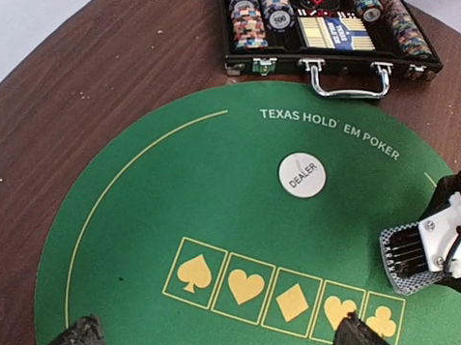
Width-wise, the white dealer button @ x=302, y=173 comes in at 4.9 cm.
The white dealer button @ x=302, y=173 has a depth from the camera of 31.5 cm.
Relative to the camera, the open case @ x=323, y=65 sits at a depth of 35.3 cm.
